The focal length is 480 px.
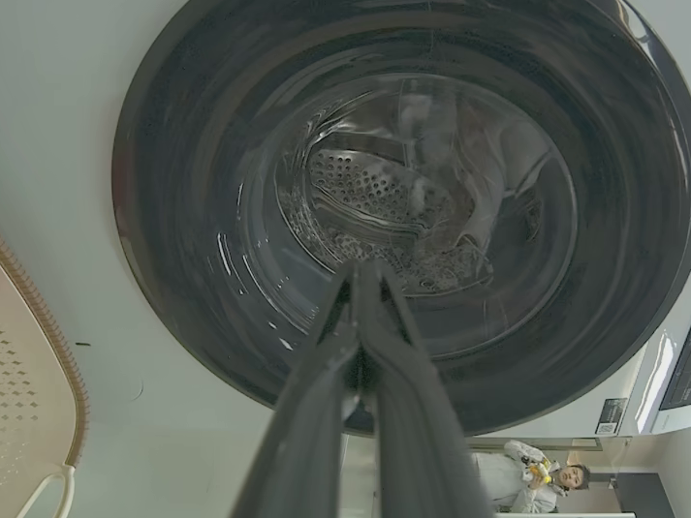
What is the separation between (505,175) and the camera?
15.78 inches

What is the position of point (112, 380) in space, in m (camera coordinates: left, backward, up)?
(0.283, -0.582, -0.150)

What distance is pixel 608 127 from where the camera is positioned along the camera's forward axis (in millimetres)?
330

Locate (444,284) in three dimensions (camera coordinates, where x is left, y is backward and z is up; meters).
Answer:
(-0.107, -0.504, -0.027)

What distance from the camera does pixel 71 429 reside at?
19.28 inches

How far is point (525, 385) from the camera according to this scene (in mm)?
472

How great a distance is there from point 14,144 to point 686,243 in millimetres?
567

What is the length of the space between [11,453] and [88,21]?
1.446ft

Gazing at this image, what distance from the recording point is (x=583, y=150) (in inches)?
13.63

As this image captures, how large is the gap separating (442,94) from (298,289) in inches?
9.68

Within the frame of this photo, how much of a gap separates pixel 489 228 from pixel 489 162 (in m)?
0.072

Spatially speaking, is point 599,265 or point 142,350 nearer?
point 599,265

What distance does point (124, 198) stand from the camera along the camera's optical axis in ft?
1.349

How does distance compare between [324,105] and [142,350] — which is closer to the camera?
[324,105]

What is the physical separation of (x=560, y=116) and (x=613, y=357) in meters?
0.225

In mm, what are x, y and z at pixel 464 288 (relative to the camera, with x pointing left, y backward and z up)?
(-128, -498, -31)

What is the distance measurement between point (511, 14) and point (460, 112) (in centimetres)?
8.3

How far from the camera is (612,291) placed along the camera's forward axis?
0.391 m

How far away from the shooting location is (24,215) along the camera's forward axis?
1.517 feet

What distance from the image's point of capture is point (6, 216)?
466mm

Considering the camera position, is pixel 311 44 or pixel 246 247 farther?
pixel 246 247
